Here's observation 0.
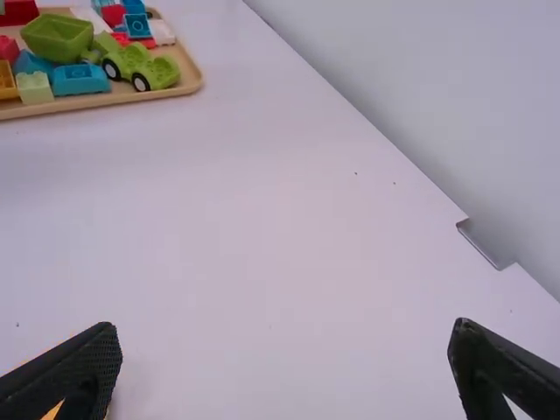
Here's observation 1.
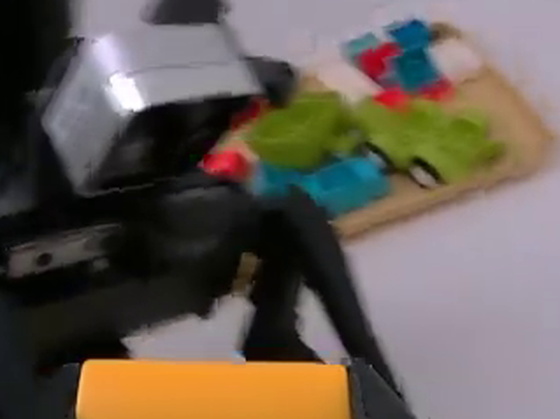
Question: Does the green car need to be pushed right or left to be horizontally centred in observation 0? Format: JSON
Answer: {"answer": "right"}

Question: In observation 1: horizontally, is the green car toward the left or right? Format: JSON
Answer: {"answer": "right"}

